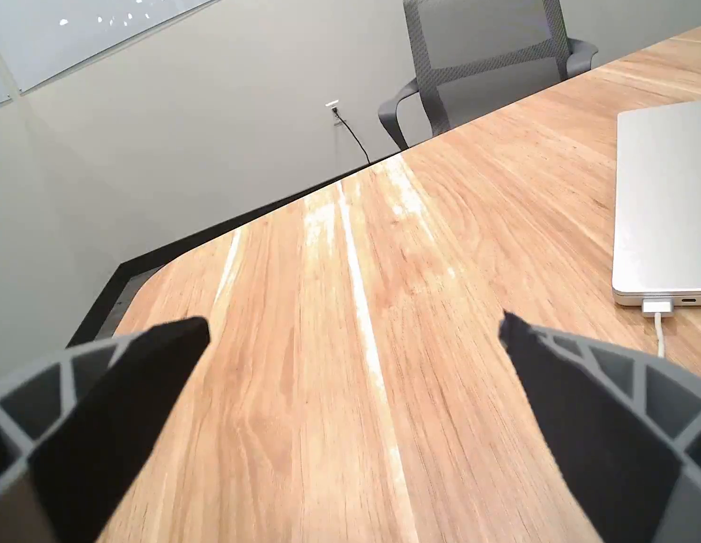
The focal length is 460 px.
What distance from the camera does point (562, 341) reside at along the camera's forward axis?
0.300ft

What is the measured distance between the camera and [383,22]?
7.150 feet

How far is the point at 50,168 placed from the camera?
7.760ft

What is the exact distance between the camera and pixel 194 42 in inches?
84.82

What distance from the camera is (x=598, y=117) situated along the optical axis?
53.2 centimetres

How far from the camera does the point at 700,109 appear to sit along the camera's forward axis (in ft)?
1.362

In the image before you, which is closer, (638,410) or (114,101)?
(638,410)

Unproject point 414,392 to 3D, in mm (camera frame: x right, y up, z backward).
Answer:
(42, -81, -310)

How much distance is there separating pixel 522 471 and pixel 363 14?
2.374m

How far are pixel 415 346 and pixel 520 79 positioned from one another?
119.0cm

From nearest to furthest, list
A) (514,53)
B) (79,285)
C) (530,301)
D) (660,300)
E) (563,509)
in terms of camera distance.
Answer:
(563,509), (660,300), (530,301), (514,53), (79,285)

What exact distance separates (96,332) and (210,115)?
129.6 centimetres

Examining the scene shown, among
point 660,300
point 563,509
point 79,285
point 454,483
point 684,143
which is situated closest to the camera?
point 563,509

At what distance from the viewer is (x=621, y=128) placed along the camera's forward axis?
451mm

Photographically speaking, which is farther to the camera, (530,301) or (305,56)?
(305,56)

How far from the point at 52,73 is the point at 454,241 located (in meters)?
2.597

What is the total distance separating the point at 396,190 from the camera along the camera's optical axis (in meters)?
0.584

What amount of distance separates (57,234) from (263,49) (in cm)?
146.6

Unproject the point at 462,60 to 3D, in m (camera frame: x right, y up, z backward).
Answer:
(0.346, 0.637, -1.311)

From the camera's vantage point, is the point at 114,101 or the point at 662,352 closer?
the point at 662,352

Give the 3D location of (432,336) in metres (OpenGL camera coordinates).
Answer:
(0.061, -0.049, -0.346)

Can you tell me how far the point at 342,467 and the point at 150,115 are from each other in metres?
2.476

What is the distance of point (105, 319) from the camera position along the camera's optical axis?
245.7 cm
